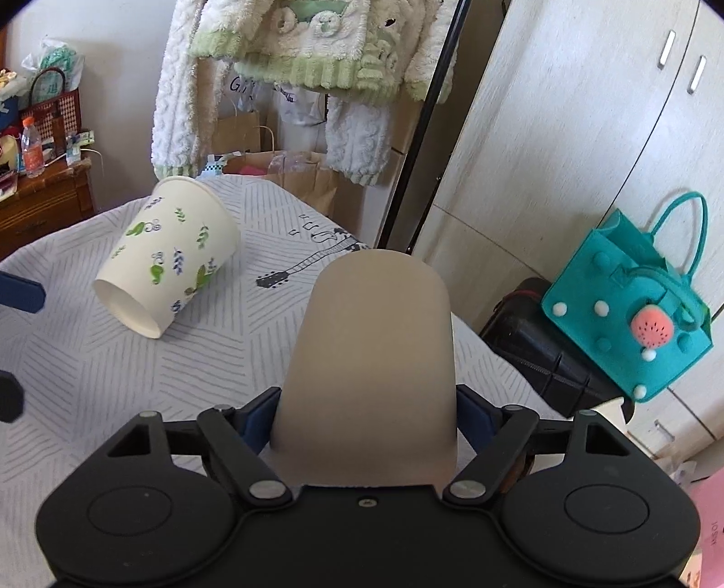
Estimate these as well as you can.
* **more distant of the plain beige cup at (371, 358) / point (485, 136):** point (485, 136)
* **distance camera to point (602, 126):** 18.2 inches
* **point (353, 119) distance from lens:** 30.3 inches
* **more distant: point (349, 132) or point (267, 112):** point (267, 112)
